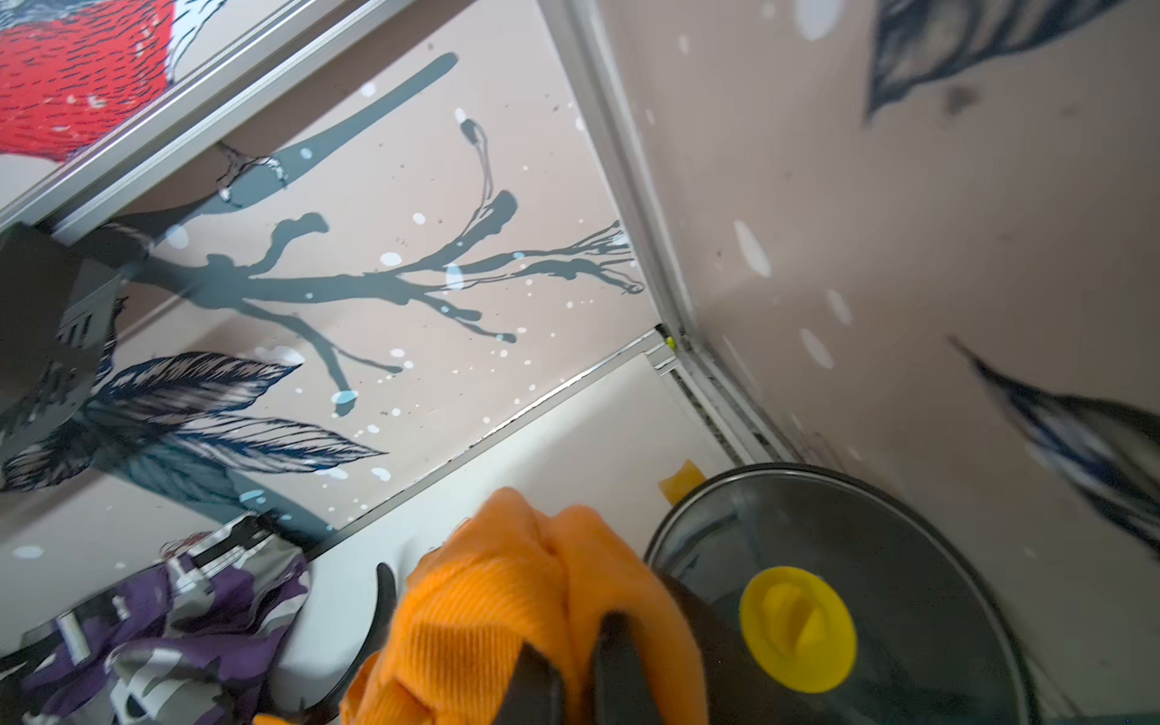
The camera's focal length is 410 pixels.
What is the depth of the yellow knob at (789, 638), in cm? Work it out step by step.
True span ≈ 4.9 cm
Endpoints: (761, 667), (836, 592)
Span in pixels = √((836 - 761)² + (667 - 592)²) = 106 px
Distance = focal length × true span / span in pixels = 410 × 4.9 / 106 = 19.0 cm
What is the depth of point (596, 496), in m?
0.44
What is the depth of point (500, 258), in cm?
45.6
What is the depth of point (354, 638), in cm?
46.0
